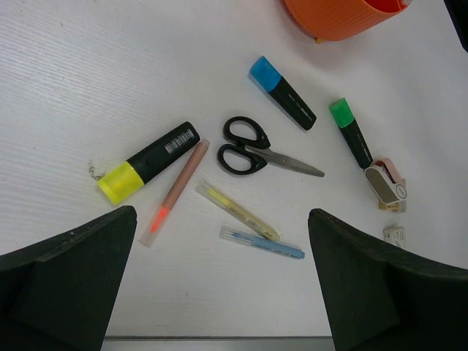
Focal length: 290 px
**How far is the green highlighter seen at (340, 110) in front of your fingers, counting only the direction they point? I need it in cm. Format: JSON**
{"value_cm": 22.9}

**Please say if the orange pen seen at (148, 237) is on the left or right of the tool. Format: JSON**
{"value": "left"}

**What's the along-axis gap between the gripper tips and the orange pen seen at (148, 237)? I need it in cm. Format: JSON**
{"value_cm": 5.0}

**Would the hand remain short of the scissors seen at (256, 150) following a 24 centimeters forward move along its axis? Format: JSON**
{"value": false}

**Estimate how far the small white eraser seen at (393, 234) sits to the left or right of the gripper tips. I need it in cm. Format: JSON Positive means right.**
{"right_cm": 25.1}

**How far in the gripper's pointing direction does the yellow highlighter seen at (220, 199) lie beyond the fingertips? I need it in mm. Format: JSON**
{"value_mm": 95}

